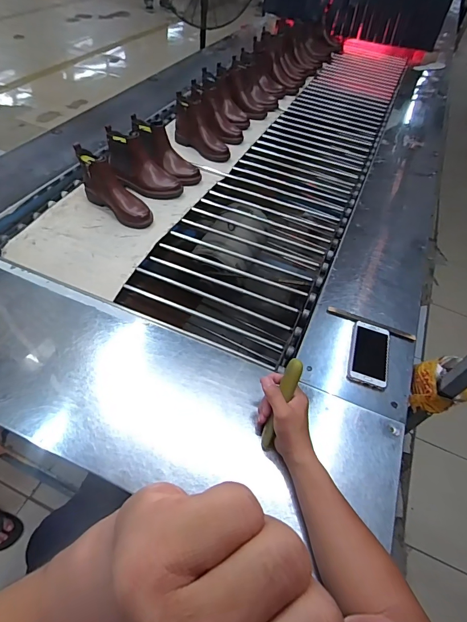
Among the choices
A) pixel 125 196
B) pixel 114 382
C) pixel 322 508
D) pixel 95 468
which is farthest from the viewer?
pixel 125 196

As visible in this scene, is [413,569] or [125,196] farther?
[413,569]

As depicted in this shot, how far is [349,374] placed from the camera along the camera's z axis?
2.360 ft

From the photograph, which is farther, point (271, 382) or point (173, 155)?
point (173, 155)

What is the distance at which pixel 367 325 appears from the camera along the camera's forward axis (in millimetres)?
801

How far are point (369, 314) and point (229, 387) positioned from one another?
1.237 feet

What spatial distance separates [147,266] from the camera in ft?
3.018

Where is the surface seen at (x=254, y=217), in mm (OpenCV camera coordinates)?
(67, -304, 1164)

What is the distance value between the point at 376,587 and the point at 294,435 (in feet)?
0.668

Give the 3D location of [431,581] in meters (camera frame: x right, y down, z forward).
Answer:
(0.634, 0.865, 1.145)

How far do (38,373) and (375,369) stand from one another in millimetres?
655

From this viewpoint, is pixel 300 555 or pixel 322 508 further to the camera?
pixel 322 508

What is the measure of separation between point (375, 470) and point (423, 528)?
1.286m

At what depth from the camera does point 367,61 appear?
2.231 meters

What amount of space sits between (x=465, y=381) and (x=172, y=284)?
652 millimetres

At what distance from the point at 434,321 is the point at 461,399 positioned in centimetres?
131.1

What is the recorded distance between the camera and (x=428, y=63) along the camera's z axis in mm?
2036

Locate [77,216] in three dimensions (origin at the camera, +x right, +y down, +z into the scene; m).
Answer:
(-0.436, -0.264, 1.005)

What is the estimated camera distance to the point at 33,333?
725mm

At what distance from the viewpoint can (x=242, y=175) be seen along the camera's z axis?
1.252 meters

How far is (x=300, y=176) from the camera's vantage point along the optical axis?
4.222 ft

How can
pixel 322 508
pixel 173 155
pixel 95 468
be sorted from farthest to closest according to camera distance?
pixel 173 155 > pixel 95 468 > pixel 322 508

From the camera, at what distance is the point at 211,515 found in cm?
11.4
